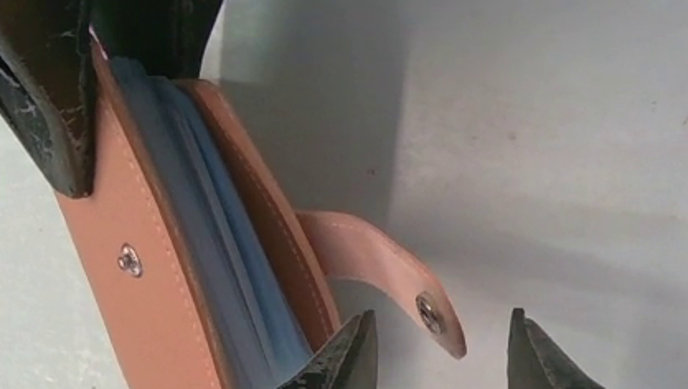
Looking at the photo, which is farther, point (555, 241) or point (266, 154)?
point (266, 154)

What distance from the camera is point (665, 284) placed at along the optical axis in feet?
0.55

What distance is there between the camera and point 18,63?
0.430 ft

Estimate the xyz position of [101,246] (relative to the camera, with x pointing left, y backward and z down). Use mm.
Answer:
(60, -189, 13)

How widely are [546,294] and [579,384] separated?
0.08m

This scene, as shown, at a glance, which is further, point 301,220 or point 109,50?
point 301,220

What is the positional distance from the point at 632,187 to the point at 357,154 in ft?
0.24

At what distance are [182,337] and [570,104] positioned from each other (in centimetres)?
10.8

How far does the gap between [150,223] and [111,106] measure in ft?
0.09

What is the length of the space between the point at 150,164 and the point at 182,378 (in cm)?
5.6

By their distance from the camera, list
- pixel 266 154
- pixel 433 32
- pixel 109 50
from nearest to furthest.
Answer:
pixel 109 50, pixel 433 32, pixel 266 154

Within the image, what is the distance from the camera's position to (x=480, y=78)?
0.18 m

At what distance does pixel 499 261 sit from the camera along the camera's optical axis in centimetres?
18.5

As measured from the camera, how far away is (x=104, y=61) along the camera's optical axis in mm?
150

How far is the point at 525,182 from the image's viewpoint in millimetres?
179

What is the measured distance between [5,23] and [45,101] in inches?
1.12

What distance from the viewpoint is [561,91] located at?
0.17 m

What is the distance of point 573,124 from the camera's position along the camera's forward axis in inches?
6.76

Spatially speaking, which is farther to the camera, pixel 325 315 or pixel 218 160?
pixel 325 315

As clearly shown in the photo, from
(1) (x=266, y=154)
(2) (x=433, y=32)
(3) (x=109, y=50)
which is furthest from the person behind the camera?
(1) (x=266, y=154)

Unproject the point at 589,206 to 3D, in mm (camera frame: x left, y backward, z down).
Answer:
(-62, -173, 3)

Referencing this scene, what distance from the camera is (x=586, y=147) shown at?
171 millimetres

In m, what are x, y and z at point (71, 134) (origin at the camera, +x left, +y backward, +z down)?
(0.056, -0.159, -0.012)
